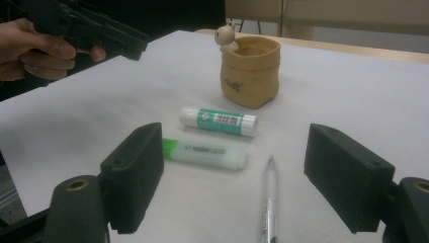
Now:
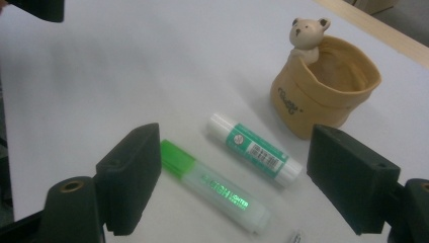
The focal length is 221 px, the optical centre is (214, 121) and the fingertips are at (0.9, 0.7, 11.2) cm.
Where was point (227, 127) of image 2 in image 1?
[194, 113]
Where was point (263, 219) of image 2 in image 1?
[240, 155]
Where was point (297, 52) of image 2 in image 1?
[223, 47]
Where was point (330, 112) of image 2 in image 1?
[260, 76]
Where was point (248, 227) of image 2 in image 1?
[231, 166]
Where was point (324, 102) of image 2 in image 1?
[252, 68]
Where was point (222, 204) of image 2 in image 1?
[206, 157]
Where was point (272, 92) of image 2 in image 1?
[222, 87]
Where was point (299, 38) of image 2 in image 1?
[220, 38]
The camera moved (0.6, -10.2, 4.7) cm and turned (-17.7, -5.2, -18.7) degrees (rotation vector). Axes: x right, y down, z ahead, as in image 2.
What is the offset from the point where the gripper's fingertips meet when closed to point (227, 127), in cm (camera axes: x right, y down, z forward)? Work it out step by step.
Match in image 1: (194, 113)
Lens distortion: small
Without the rotation = (194, 113) rotated by (17.7, 5.2, 18.7) degrees = (229, 40)
Shift in y = 40 - 127 = -87 px
Pixels from centre = 40 - 121 = -81 px
Depth = (focal length × move down - pixels from centre × move ahead) / shift = (221 × (-10.2) - (-81) × 4.7) / (-87) = (-2254.2 - (-380.7)) / (-87) = -1873.5 / (-87) = 21.5 cm
Right of the camera = (x - centre x) × depth / focal length = (227 - 214) × 21.5 / 221 = 1.3 cm
Down from the camera = (y - centre y) × depth / focal length = (127 - 121) × 21.5 / 221 = 0.6 cm
Offset = (right, down, depth) - fingertips = (1.3, 0.6, 21.5) - (0.9, 0.7, 11.2) = (0.4, -0.1, 10.3) cm
Between the fingers? no
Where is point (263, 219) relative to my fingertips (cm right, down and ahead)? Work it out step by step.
Match in image 1: (240, 155)
Lens distortion: small
Without the rotation = (240, 155) rotated by (17.7, 5.2, 18.7) degrees = (259, 97)
Shift in y = 97 - 219 = -122 px
Pixels from centre = 97 - 121 = -24 px
Depth = (focal length × move down - pixels from centre × move ahead) / shift = (221 × (-10.2) - (-24) × 4.7) / (-122) = (-2254.2 - (-112.8)) / (-122) = -2141.4 / (-122) = 17.6 cm
Right of the camera = (x - centre x) × depth / focal length = (263 - 214) × 17.6 / 221 = 3.9 cm
Down from the camera = (y - centre y) × depth / focal length = (219 - 121) × 17.6 / 221 = 7.8 cm
Offset = (right, down, depth) - fingertips = (3.9, 7.8, 17.6) - (0.9, 0.7, 11.2) = (3.0, 7.1, 6.4) cm
Between the fingers? no
